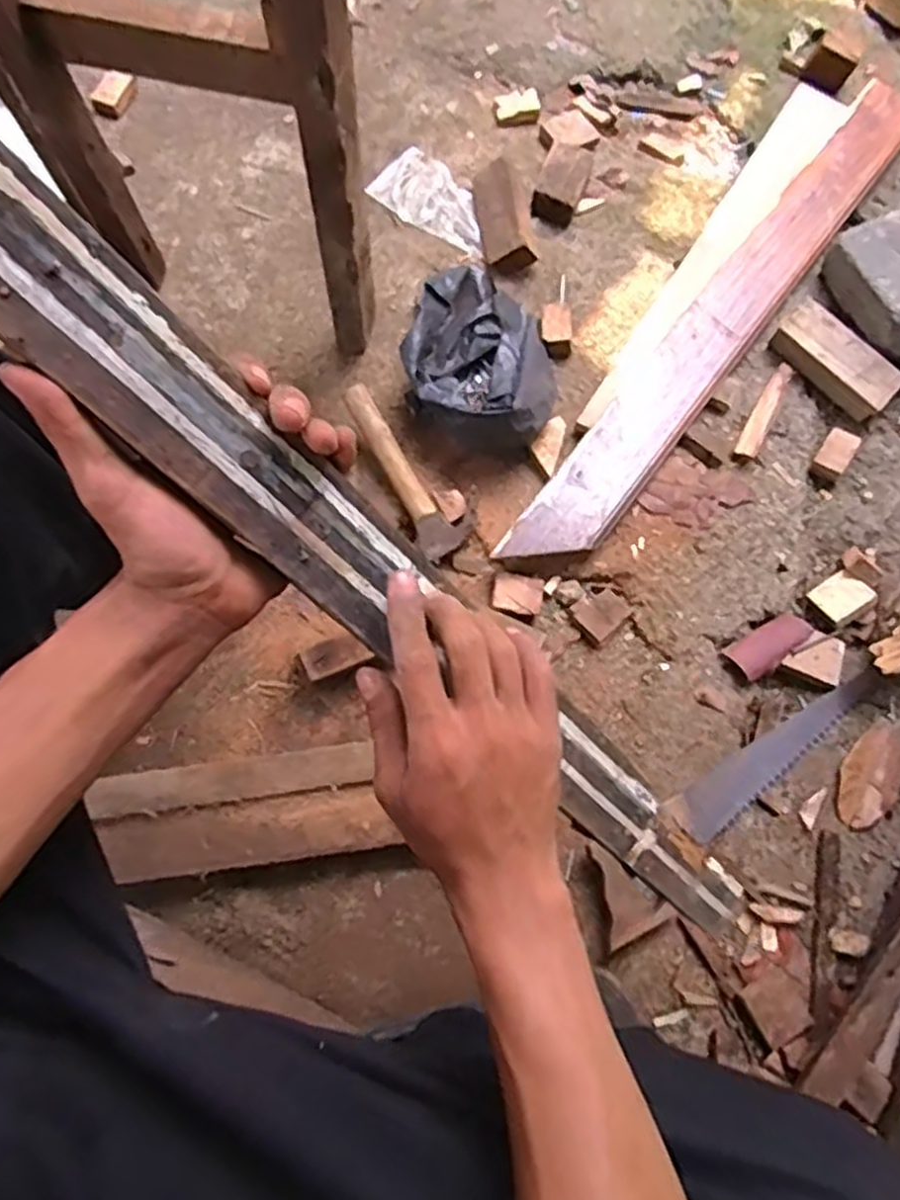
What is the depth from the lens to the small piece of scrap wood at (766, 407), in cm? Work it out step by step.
Edges: (786, 364), (740, 462)
Physical span parallel to the image plane ≈ 13.2 cm
Span in the image = √((786 - 740)² + (462 - 364)²) = 108 px
Focal length ≈ 780 px
Distance from the camera = focal length · physical span / span in the image = 780 · 13.2 / 108 = 95.3 cm
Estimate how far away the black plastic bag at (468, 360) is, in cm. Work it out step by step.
Edges: (475, 266), (475, 451)
Physical span parallel to the image plane ≈ 21.4 cm
Span in the image = 451 - 266 = 185 px
Distance from the camera = focal length · physical span / span in the image = 780 · 21.4 / 185 = 90.2 cm
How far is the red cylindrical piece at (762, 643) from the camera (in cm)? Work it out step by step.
Edges: (736, 670), (808, 622)
Physical span parallel to the image plane ≈ 9.6 cm
Span in the image = √((808 - 736)² + (670 - 622)²) = 87 px
Distance from the camera = focal length · physical span / span in the image = 780 · 9.6 / 87 = 86.1 cm
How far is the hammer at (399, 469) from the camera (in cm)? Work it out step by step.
Edges: (344, 394), (459, 548)
Physical span parallel to the image plane ≈ 21.7 cm
Span in the image = √((459 - 344)² + (548 - 394)²) = 192 px
Distance from the camera = focal length · physical span / span in the image = 780 · 21.7 / 192 = 88.2 cm
